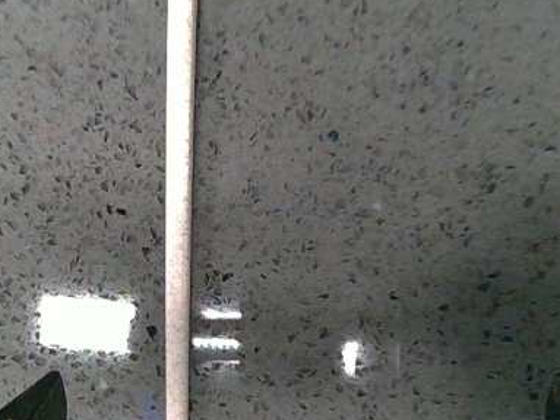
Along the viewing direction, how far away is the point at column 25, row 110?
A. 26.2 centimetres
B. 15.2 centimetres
B.
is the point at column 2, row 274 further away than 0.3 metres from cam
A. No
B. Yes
A.
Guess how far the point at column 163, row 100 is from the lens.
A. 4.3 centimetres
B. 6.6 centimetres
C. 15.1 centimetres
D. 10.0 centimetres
C.
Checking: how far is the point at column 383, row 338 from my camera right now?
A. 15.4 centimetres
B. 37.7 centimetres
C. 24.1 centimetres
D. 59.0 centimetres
A.
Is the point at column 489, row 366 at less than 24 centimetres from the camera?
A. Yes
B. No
A.
